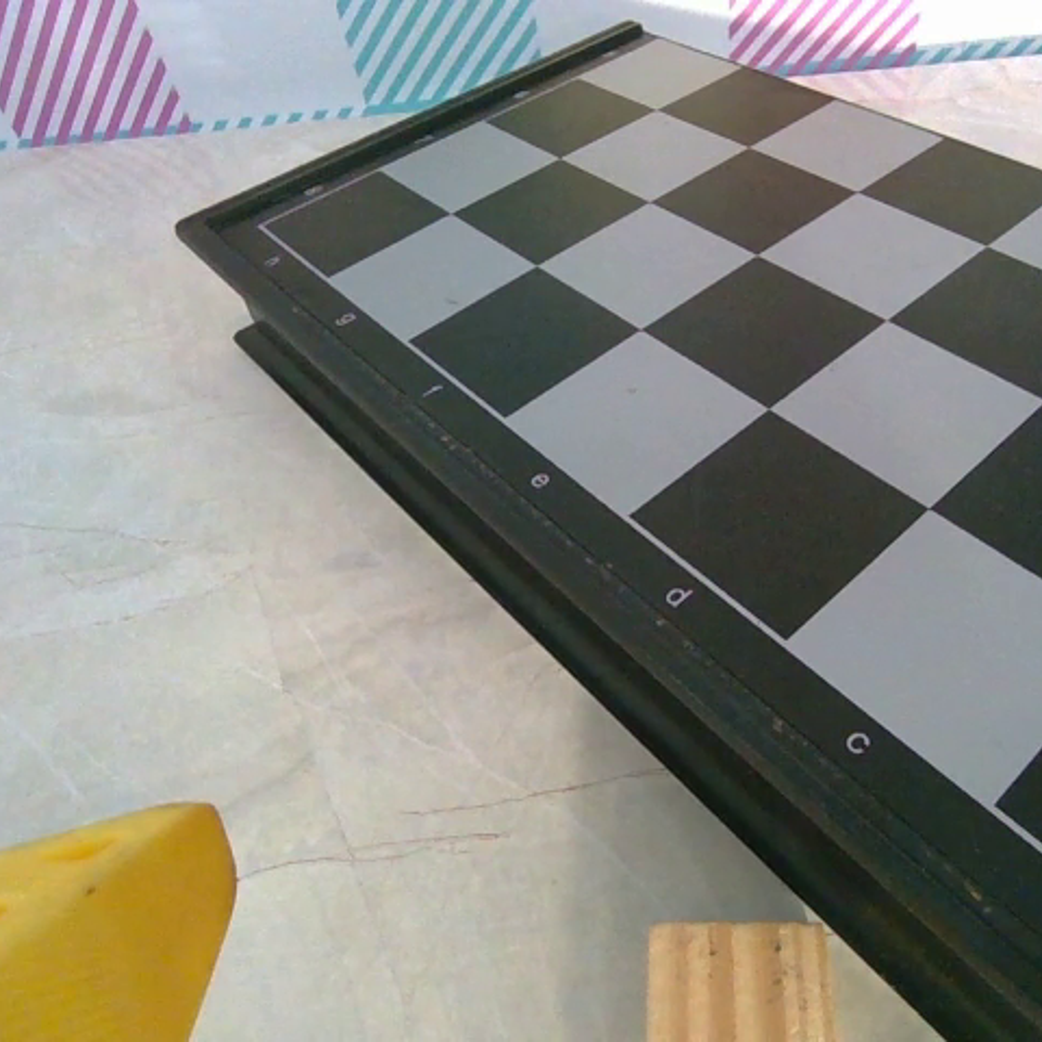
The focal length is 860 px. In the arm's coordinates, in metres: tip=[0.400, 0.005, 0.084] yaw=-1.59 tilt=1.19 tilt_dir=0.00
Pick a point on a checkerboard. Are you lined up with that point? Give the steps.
Checkerboard: pixel (960, 439)
Spot straight below the gripper: (675, 984)
Offset right in the image: about 0.061 m
Offset up in the image: about 0.089 m
Image right, in the arm's axes = (cos(yaw), sin(yaw)) = (cos(-1.59), sin(-1.59)) = (-0.019, -1.000)
Image up, in the arm's axes = (-sin(yaw), cos(yaw)) = (1.000, -0.019)
Move = offset right * image right + offset up * image up = 0.061 * (-0.019, -1.000) + 0.089 * (1.000, -0.019) = (0.088, -0.063) m
Goal = tip + move = (0.400, 0.005) + (0.088, -0.063) = (0.488, -0.058) m
Distance to move = sqrt(0.088^2 + (-0.063)^2) = 0.108 m
Lined up (within 0.02 m)? 0.108 >= 0.02, so no
